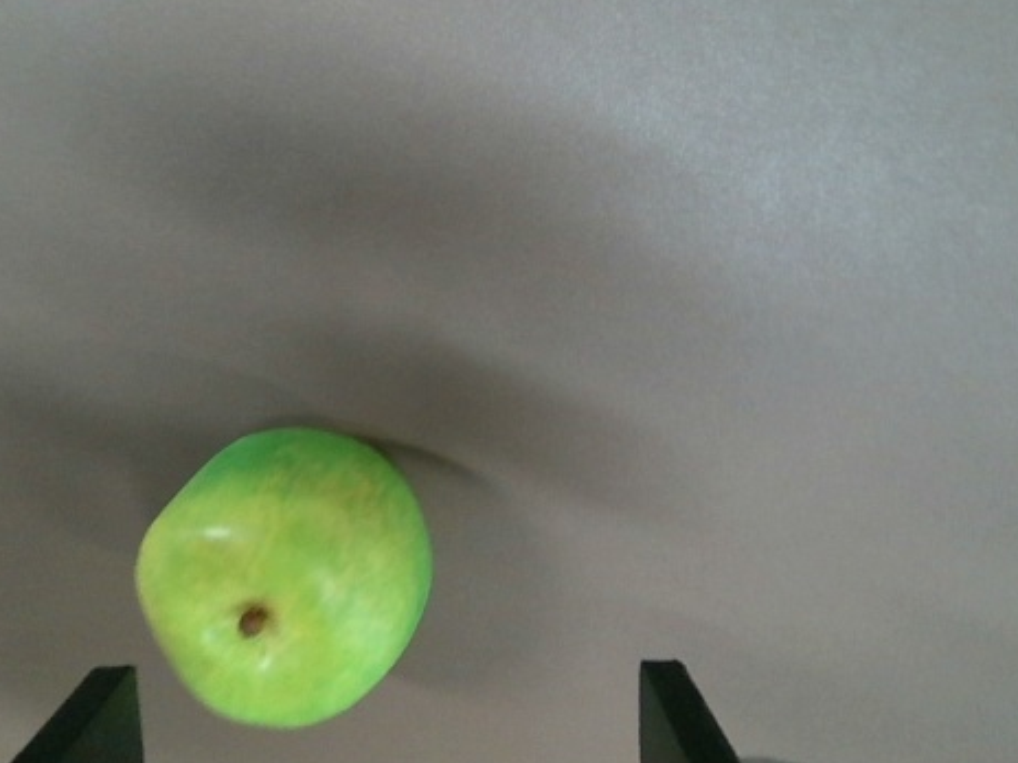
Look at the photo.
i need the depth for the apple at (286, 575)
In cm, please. 20.7
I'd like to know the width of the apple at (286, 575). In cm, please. 8.0
